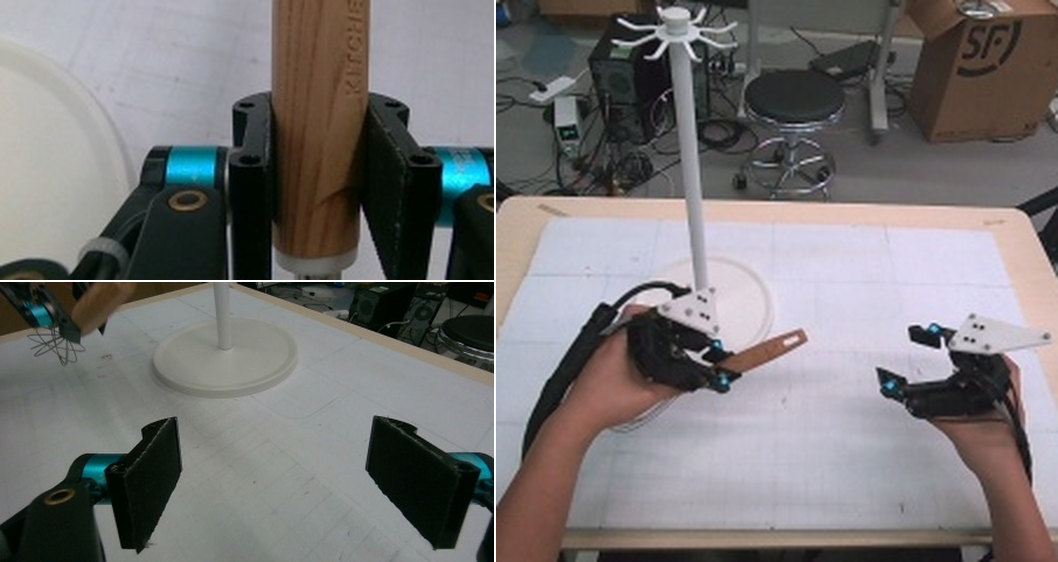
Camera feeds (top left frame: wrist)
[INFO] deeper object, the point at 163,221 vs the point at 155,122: The point at 155,122
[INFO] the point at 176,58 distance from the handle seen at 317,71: 16.7 cm
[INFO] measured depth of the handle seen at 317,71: 7.8 cm
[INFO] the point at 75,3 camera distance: 24.9 cm
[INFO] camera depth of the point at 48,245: 19.3 cm
